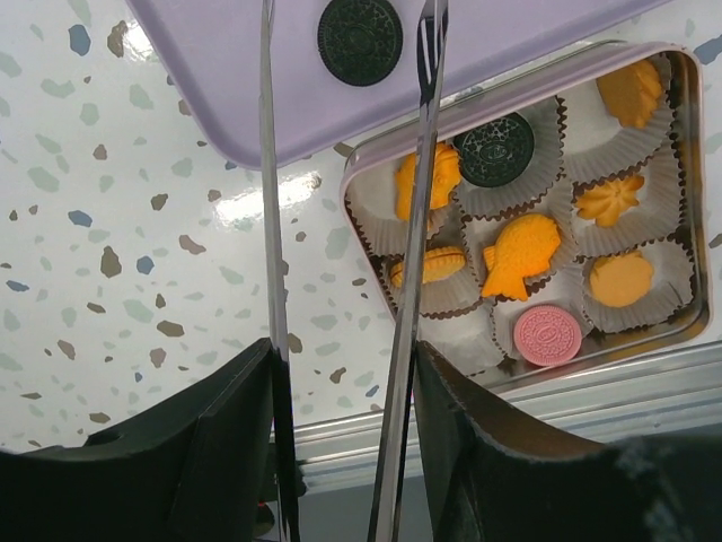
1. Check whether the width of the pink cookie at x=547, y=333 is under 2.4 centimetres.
no
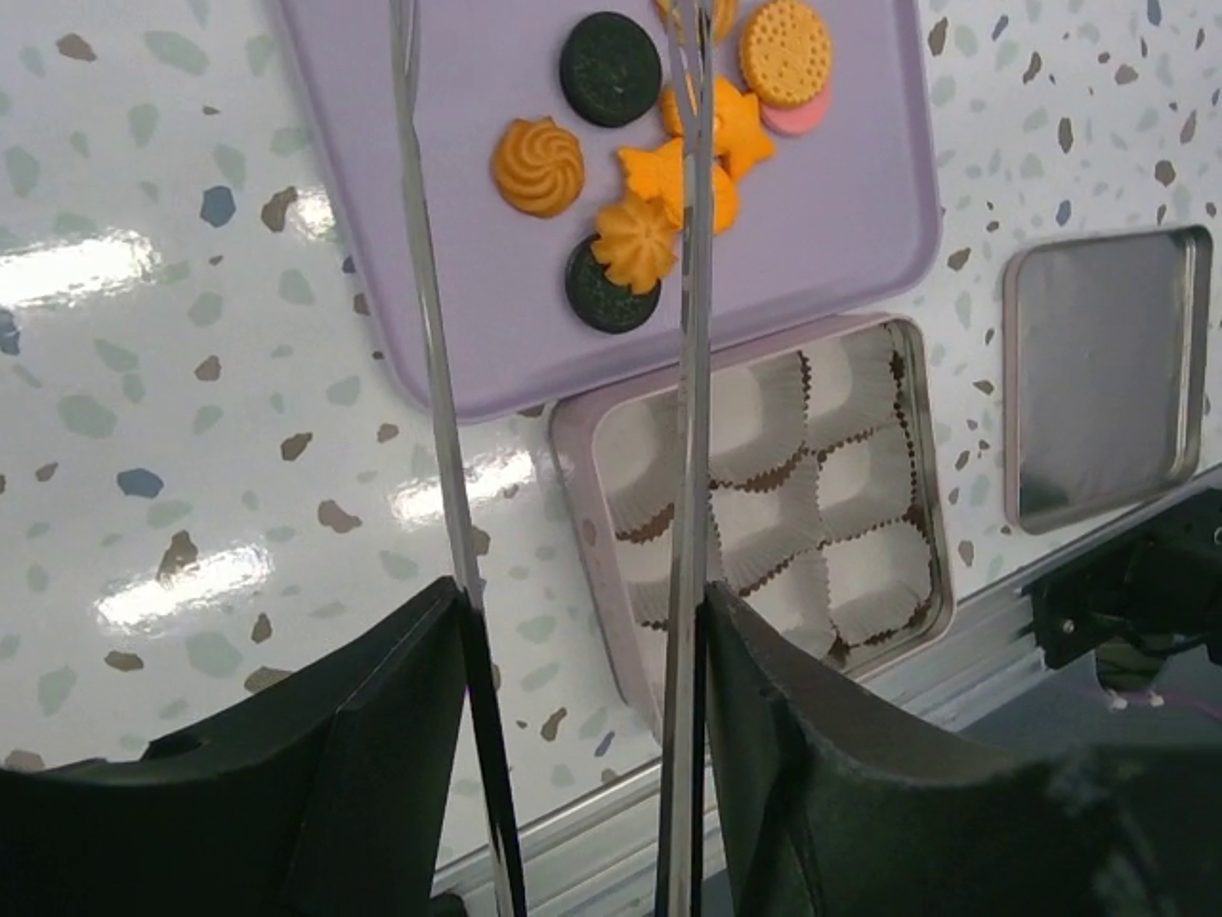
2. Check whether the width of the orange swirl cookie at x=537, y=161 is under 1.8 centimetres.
no
